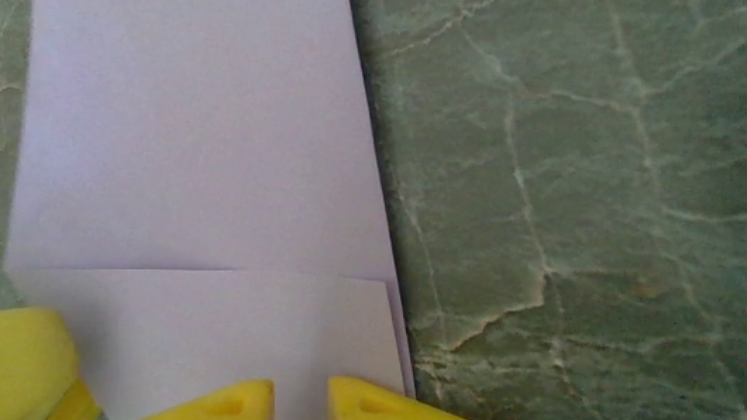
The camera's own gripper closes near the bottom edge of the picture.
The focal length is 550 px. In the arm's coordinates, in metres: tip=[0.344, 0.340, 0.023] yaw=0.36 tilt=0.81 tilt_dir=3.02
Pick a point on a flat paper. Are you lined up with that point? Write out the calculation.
Flat paper: at (183, 103)
Where the gripper would land if lowered straight down: (316, 397)
Error right in the picture: about -0.035 m
Error up in the picture: about 0.052 m
Picture right, in the arm's axes = (cos(yaw), sin(yaw)) = (cos(0.36), sin(0.36)) = (0.936, 0.352)
Picture up, in the arm's axes = (-sin(yaw), cos(yaw)) = (-0.352, 0.936)
Move = error right * picture right + error up * picture up = -0.035 * (0.936, 0.352) + 0.052 * (-0.352, 0.936) = (-0.051, 0.036) m
Goal = tip + move = (0.344, 0.340) + (-0.051, 0.036) = (0.293, 0.376) m
Length of the move = sqrt((-0.051)^2 + 0.036^2) = 0.062 m
Lined up (within 0.02 m)? 0.062 >= 0.02, so no
